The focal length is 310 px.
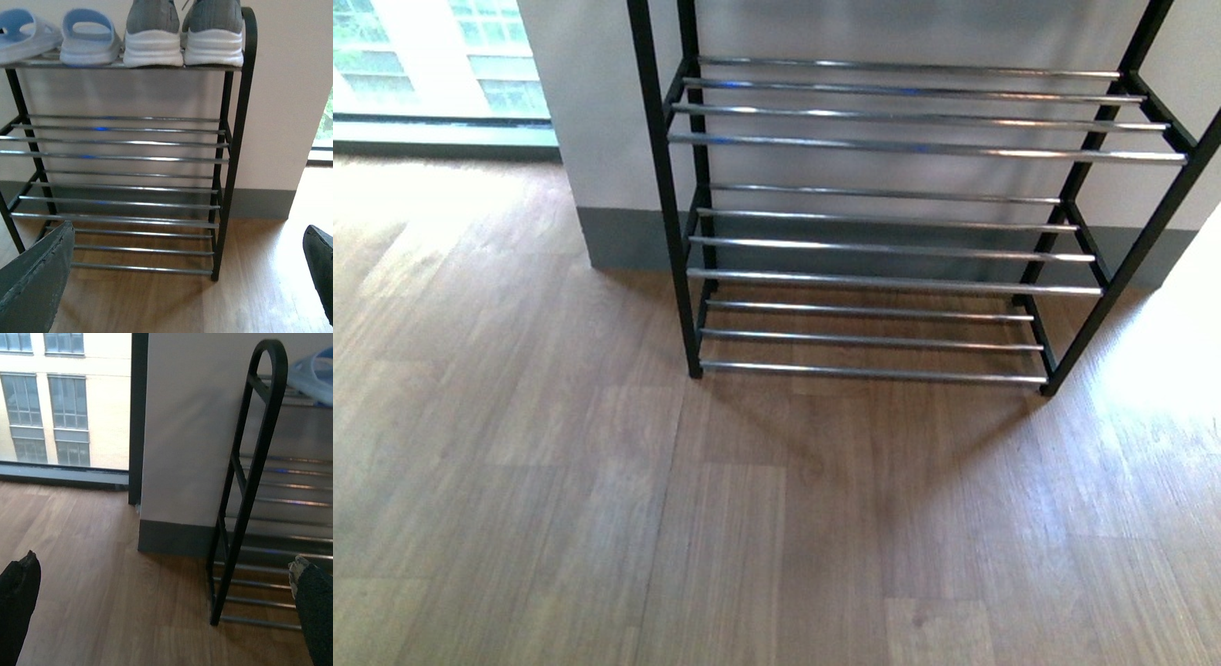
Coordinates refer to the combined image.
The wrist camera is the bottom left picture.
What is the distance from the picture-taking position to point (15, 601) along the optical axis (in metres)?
0.078

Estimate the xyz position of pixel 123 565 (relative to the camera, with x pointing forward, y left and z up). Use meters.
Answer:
(0.832, 0.118, -0.179)

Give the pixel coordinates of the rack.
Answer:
(251, 463)

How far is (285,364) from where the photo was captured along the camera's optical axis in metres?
0.386

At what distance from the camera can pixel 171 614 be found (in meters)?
0.715

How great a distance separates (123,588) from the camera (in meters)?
0.766

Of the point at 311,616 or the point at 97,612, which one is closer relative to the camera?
the point at 311,616

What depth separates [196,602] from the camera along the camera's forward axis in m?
0.744

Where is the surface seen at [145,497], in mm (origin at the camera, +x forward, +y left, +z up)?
(770, 55, 4)

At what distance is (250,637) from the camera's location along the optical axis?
0.684 metres

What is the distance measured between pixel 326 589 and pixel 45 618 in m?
0.719

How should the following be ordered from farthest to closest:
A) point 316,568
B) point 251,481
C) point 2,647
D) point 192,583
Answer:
point 192,583
point 251,481
point 316,568
point 2,647

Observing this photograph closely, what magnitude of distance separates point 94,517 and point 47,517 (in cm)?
15.6

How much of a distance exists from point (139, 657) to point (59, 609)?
219 mm

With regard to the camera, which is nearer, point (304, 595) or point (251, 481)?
point (304, 595)

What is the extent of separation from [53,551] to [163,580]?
1.073 feet

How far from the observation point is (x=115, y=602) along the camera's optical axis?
729 millimetres

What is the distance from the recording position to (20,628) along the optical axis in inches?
3.27
